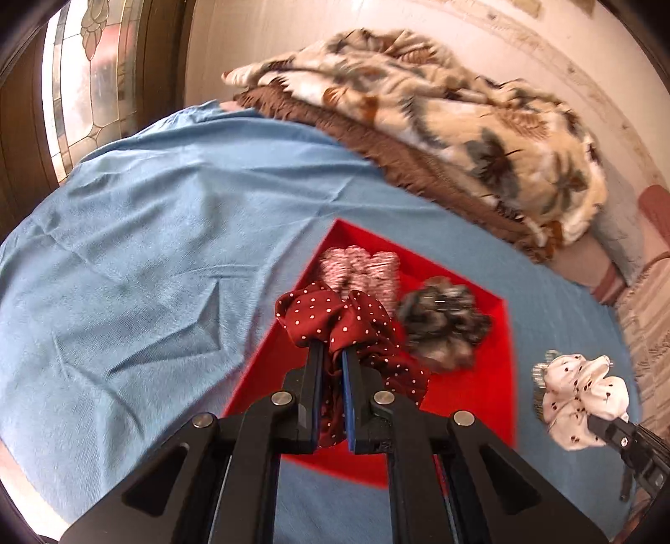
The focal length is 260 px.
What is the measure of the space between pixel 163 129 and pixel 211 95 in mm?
584

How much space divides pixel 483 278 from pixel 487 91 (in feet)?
1.839

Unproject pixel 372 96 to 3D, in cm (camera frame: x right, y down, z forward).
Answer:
(7.2, -34.0, 38.2)

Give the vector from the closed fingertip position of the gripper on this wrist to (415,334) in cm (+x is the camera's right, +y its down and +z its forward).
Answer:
(7.3, 1.3, 8.6)

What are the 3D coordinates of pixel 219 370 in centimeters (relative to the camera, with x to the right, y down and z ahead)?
(-8.7, 6.9, 17.6)

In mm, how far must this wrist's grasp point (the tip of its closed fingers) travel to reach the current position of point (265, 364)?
78

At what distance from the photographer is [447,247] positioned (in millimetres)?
374

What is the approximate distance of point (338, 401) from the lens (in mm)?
104

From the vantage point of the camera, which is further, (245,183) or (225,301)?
(245,183)

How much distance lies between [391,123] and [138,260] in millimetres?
443

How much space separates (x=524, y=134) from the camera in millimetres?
338

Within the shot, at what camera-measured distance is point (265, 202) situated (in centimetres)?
32.1

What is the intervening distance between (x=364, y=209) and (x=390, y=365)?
291 mm

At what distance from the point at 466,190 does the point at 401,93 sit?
23.2 cm

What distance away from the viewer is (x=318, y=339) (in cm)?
11.4

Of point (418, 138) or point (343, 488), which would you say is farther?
point (418, 138)

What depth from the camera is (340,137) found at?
0.457m

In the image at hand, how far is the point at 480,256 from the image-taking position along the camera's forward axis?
389 millimetres

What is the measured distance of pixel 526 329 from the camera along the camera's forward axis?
30.6 centimetres

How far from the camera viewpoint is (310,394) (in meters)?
0.081

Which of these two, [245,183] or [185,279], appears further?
[245,183]

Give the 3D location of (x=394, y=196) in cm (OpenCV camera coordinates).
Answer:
(10.8, -14.8, 42.7)

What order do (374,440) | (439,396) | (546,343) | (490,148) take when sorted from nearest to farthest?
(374,440) < (439,396) < (546,343) < (490,148)

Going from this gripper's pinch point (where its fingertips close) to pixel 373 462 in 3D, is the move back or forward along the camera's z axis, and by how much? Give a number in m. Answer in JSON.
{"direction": "forward", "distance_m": 0.028}

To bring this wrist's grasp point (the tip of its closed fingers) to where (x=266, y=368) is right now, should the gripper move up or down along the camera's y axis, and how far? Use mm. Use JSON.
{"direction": "down", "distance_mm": 32}

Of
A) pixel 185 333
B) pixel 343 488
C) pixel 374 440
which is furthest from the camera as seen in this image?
pixel 185 333

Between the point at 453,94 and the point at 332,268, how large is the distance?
0.471 m
